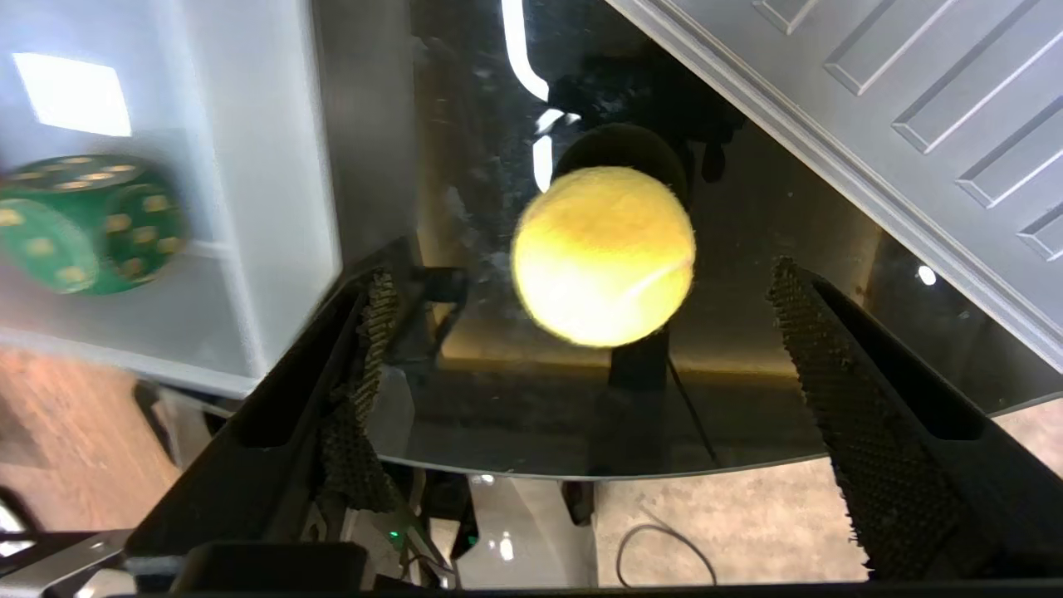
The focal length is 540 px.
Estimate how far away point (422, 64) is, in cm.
20.6
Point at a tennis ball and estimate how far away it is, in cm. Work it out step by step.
Position in the image: (603, 239)
Edge pixels: (511, 257), (693, 257)
Apparent span = 693 - 511 = 182 px
Real span ≈ 6.2 cm
Depth = focal length · real span / apparent span = 540 · 6.2 / 182 = 18.4 cm
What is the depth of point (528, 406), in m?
0.291
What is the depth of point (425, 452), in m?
0.329
